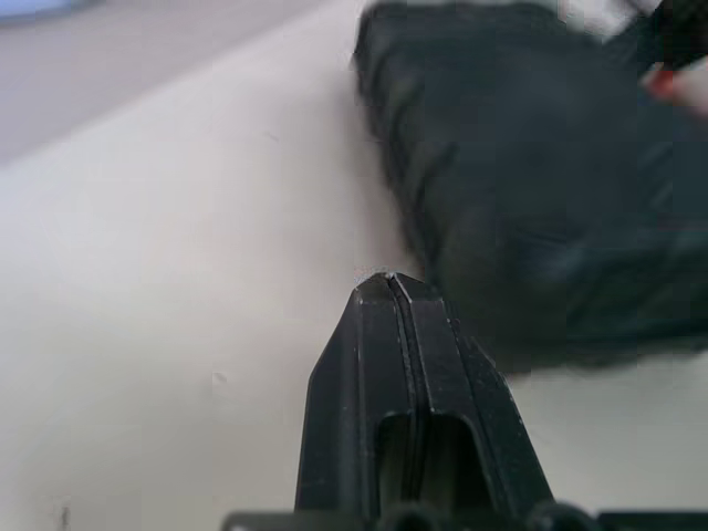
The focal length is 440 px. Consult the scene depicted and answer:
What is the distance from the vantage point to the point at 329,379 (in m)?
0.064

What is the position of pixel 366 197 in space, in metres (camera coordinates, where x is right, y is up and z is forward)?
(0.007, 0.032, 0.205)

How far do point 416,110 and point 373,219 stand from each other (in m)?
0.050

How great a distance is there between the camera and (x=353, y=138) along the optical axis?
0.234 meters

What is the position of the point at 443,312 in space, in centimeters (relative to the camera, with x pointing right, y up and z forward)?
(1.5, -0.8, 7.3)

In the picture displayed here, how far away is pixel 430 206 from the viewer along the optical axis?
0.463ft

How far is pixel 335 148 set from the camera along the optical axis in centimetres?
22.7

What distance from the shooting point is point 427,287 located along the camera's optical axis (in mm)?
81

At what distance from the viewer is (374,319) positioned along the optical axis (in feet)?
0.233

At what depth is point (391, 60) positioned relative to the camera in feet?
0.650

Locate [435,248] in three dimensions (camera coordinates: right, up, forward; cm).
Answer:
(2.6, 0.6, 13.7)

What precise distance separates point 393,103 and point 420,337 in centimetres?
14.3

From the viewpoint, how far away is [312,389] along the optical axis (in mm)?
64

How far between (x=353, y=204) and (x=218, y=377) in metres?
0.100

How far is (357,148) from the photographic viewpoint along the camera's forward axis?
22.9 cm
